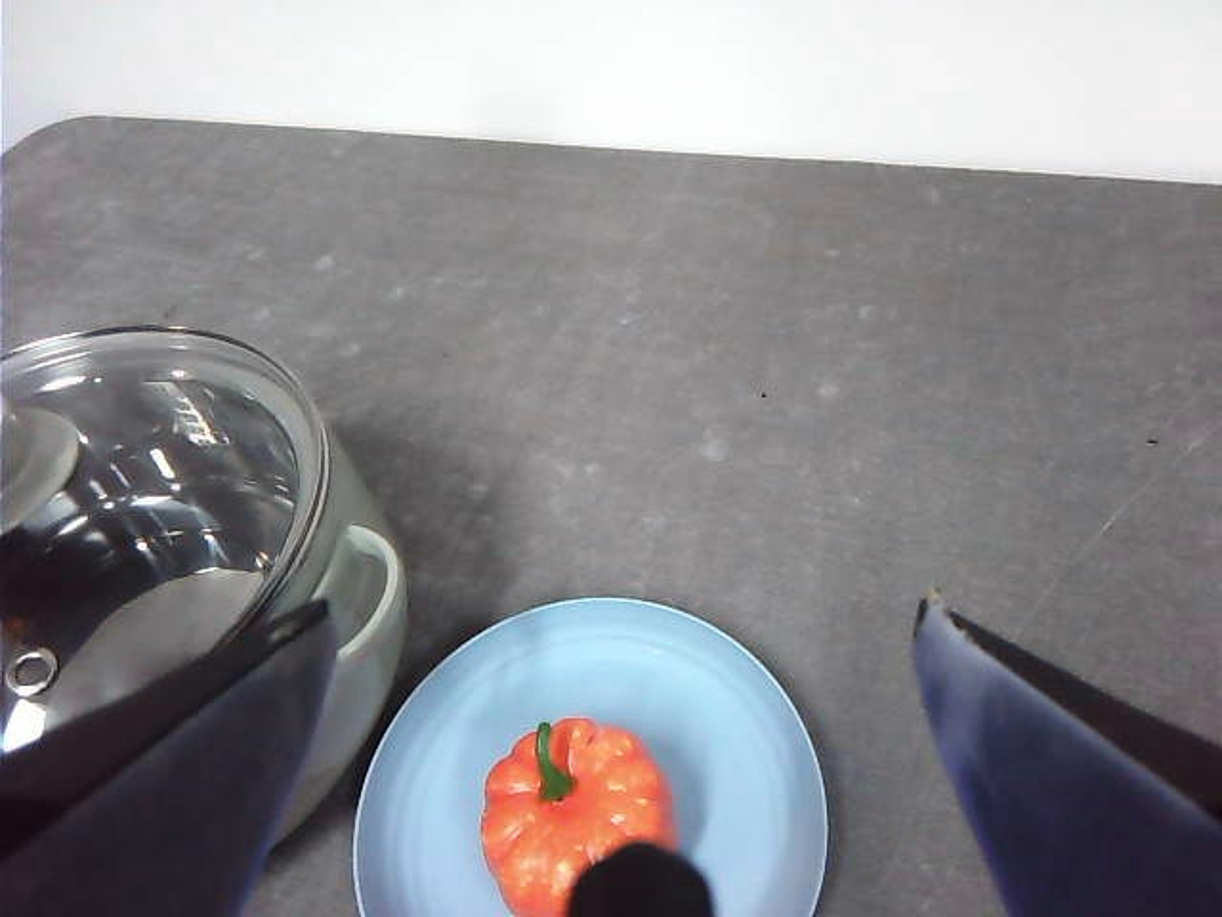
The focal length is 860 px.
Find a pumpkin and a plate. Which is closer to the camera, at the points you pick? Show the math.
Pumpkin: pixel (575, 812), depth ≈ 33.4 cm
Plate: pixel (745, 747), depth ≈ 39.9 cm
Compare the depths: 33.4 < 39.9
Answer: pumpkin
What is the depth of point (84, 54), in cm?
86.0
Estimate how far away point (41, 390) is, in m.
0.415
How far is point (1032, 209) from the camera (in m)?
0.664
